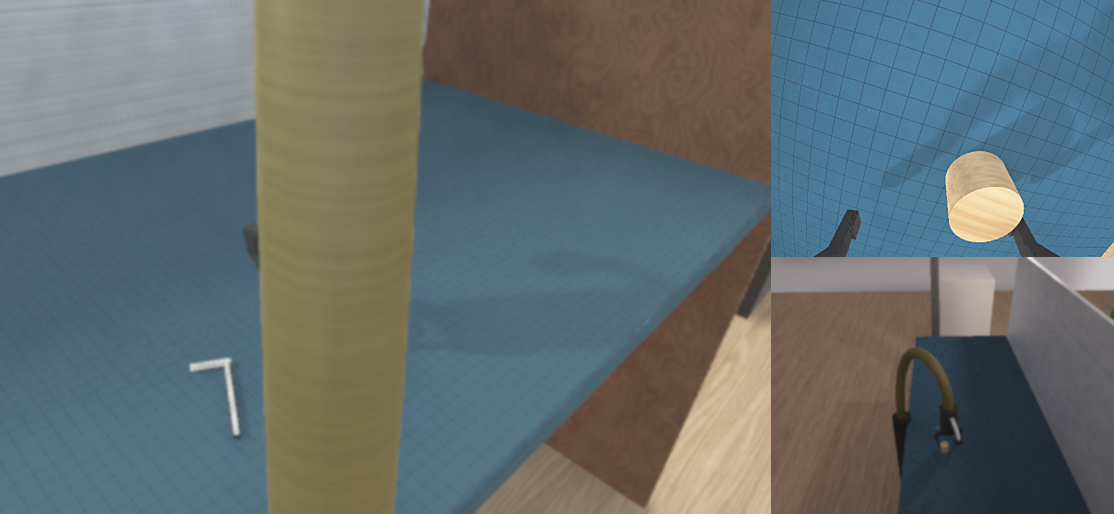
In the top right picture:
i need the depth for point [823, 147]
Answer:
~12.7 cm
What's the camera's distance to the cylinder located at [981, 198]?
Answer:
~10.2 cm
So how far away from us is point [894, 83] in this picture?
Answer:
~11.5 cm
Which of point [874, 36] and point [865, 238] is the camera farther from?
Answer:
Point [865, 238]
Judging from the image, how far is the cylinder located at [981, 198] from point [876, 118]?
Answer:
~6.5 cm
